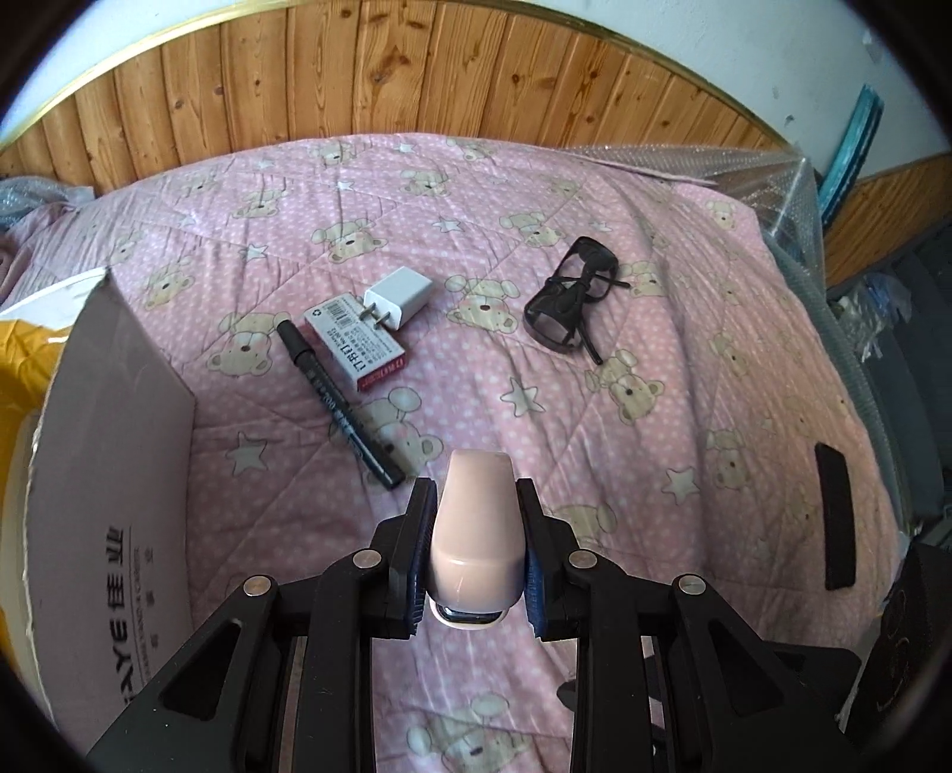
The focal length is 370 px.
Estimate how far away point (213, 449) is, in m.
0.180
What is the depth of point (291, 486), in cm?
18.1
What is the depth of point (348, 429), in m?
0.193
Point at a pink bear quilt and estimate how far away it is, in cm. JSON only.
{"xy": [635, 395], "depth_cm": 25.5}
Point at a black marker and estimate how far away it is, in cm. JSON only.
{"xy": [334, 399], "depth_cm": 19.9}
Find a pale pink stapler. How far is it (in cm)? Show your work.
Position in the image: (476, 536)
Opposite edges: (433, 529), (525, 538)
Span in the image = sqrt((525 - 433)^2 + (538 - 529)^2) = 92 px
Actual span: about 2.2 cm
Depth = focal length * actual span / span in the image = 370 * 2.2 / 92 = 8.8 cm
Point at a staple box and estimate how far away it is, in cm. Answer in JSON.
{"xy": [357, 345], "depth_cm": 21.6}
